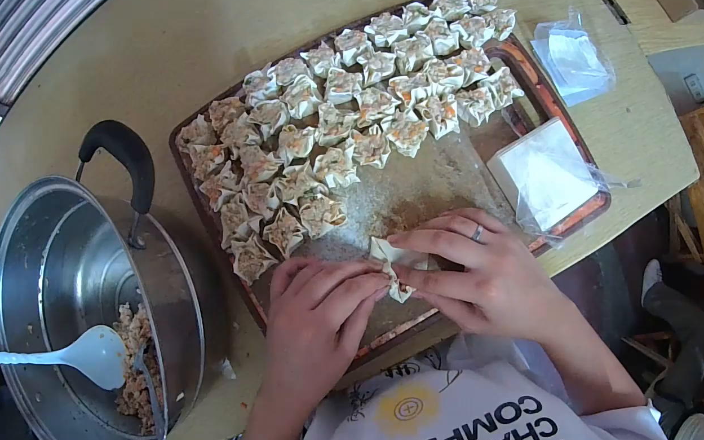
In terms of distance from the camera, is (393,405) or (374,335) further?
(374,335)

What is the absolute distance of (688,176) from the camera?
0.300 metres

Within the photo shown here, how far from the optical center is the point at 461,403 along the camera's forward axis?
0.220 m

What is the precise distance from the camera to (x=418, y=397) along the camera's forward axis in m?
0.242

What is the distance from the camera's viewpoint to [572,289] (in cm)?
125.2

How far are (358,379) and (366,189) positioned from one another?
18.3 cm

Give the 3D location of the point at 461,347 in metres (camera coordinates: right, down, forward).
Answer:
(0.109, 0.127, 0.318)

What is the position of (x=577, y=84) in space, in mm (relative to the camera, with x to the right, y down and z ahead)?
(248, -168, 314)

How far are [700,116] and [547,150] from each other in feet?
4.545

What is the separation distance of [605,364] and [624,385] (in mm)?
47

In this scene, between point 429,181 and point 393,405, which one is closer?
point 393,405

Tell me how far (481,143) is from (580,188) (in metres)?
0.102

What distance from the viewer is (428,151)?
1.010 feet

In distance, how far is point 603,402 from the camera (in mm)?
250

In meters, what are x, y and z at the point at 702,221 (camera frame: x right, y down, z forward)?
(1.494, -0.078, 0.915)

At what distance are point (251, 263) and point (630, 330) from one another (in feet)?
5.730

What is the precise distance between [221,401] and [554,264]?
0.379 meters

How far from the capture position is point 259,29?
1.147 ft

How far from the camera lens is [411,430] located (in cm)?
21.5

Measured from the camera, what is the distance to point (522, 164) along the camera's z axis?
0.270 metres
